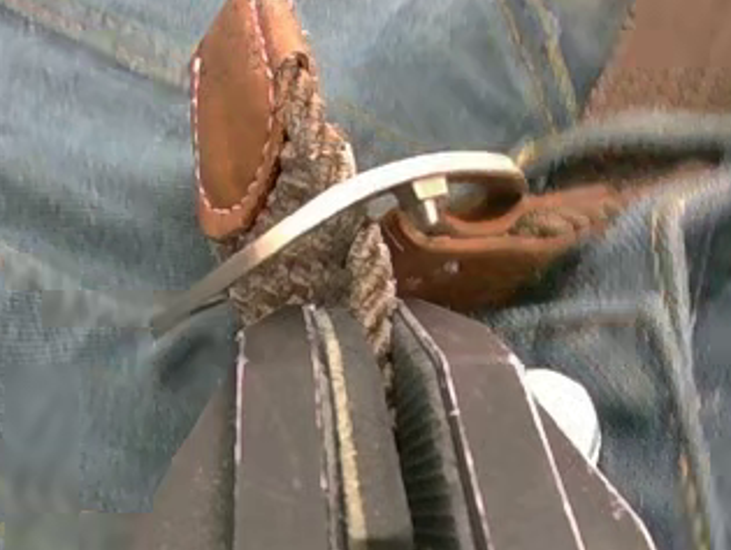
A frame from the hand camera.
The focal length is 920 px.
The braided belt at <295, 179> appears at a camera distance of ten centimetres.
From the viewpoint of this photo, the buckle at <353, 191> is ten centimetres away.
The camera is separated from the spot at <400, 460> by seven centimetres.
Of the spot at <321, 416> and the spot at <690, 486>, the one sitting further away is the spot at <690, 486>.
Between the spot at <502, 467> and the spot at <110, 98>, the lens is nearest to the spot at <502, 467>.
